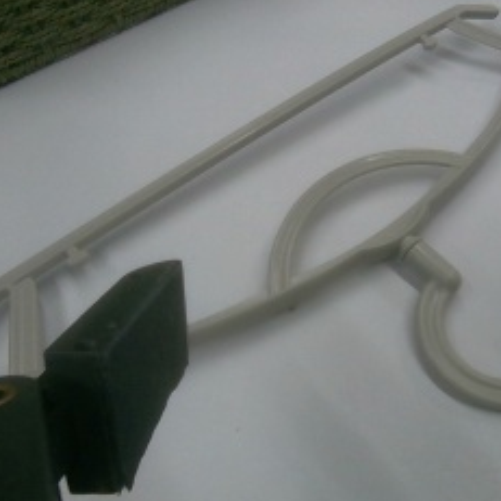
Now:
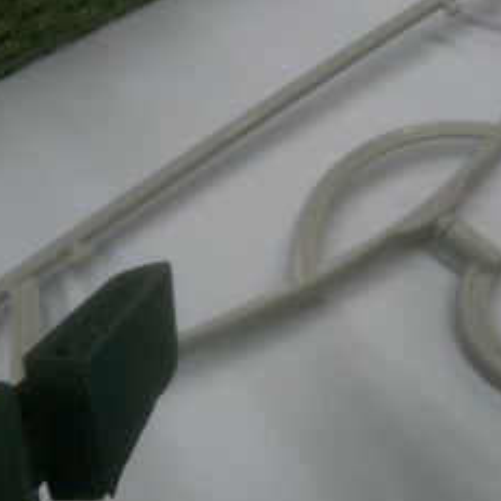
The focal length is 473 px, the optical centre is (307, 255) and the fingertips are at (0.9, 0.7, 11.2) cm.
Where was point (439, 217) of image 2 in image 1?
[404, 237]
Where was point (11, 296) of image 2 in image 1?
[10, 294]
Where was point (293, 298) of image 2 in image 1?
[270, 305]
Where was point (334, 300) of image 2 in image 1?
[307, 309]
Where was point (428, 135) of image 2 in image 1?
[399, 161]
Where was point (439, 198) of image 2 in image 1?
[405, 220]
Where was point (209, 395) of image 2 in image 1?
[190, 391]
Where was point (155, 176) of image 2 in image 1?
[147, 188]
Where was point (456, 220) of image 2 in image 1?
[419, 240]
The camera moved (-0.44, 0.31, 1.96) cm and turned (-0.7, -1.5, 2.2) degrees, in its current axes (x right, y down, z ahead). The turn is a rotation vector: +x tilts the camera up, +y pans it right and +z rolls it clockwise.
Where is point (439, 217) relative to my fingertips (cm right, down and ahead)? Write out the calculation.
Match in image 1: (404, 237)
Lens distortion: small
Without the rotation = (404, 237) rotated by (0.7, 1.5, -2.2) degrees = (416, 227)
Parallax in x = 416 - 439 = -23 px
Pixels from centre = 416 - 307 = 109 px
Depth = (focal length × move right - pixels from centre × move ahead) / parallax = (473 × (-0.44) - 109 × 1.96) / (-23) = (-208.12 - 213.64) / (-23) = -421.76 / (-23) = 18.3 cm
Right of the camera = (x - centre x) × depth / focal length = (439 - 307) × 18.3 / 473 = 5.1 cm
Down from the camera = (y - centre y) × depth / focal length = (217 - 255) × 18.3 / 473 = -1.5 cm
From the fingertips = (right, down, depth) - fingertips = (5.1, -1.5, 18.3) - (0.9, 0.7, 11.2) = (4.2, -2.2, 7.1) cm
Between the fingers? no
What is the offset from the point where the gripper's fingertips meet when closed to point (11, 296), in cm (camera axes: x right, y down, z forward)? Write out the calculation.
Match in image 1: (10, 294)
Lens distortion: small
Without the rotation = (10, 294) rotated by (0.7, 1.5, -2.2) degrees = (29, 299)
Parallax in x = 29 - 11 = 18 px
Pixels from centre = 29 - 307 = -278 px
Depth = (focal length × move right - pixels from centre × move ahead) / parallax = (473 × (-0.44) - (-278) × 1.96) / 18 = (-208.12 - (-544.88)) / 18 = 336.76 / 18 = 18.7 cm
Right of the camera = (x - centre x) × depth / focal length = (11 - 307) × 18.7 / 473 = -11.7 cm
Down from the camera = (y - centre y) × depth / focal length = (296 - 255) × 18.7 / 473 = 1.6 cm
From the fingertips = (right, down, depth) - fingertips = (-11.7, 1.6, 18.7) - (0.9, 0.7, 11.2) = (-12.6, 0.9, 7.5) cm
Between the fingers? no
